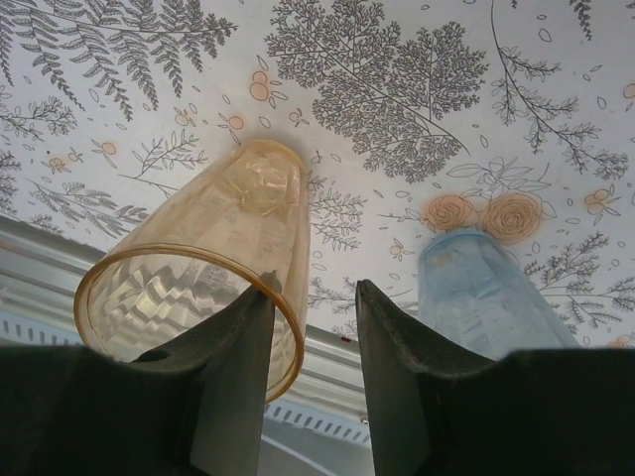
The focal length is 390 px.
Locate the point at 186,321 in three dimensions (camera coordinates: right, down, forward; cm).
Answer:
(-5.6, 3.6, 16.3)

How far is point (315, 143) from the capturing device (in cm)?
24.0

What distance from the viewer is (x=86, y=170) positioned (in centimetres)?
26.3

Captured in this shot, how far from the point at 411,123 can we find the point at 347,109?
0.04 m

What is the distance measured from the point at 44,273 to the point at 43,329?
0.236 feet

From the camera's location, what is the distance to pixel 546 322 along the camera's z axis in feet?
0.59

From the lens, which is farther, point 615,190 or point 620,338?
point 620,338

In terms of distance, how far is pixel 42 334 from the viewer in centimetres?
35.9

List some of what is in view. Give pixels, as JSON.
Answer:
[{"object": "orange glass", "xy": [238, 198]}]

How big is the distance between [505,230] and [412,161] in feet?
0.27

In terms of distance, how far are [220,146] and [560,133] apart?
0.20 meters

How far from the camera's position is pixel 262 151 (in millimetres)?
235

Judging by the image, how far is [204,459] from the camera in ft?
0.23

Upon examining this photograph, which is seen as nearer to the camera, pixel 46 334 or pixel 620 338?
pixel 620 338

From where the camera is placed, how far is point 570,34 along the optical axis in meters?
0.20

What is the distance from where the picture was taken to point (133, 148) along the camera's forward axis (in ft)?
0.82

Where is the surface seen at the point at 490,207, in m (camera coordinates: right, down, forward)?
(0.111, -0.019, 0.252)
